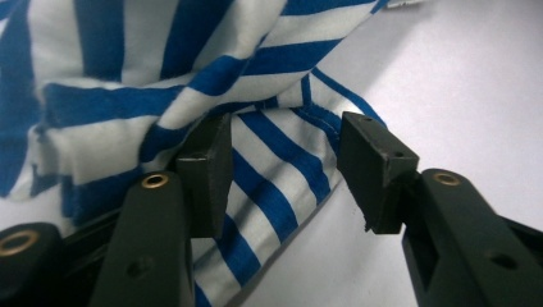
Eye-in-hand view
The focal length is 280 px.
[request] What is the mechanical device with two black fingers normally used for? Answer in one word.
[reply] Grasping
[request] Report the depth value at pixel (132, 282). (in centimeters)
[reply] Around 4.4 centimeters
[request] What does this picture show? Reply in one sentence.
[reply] A blue and white striped cloth lies bunched up on a pale surface, with a robot gripper's two black fingers positioned over it.
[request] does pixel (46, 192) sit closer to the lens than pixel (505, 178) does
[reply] Yep
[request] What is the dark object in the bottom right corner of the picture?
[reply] A black gripper finger
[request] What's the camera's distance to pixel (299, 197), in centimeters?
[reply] Around 10.0 centimeters
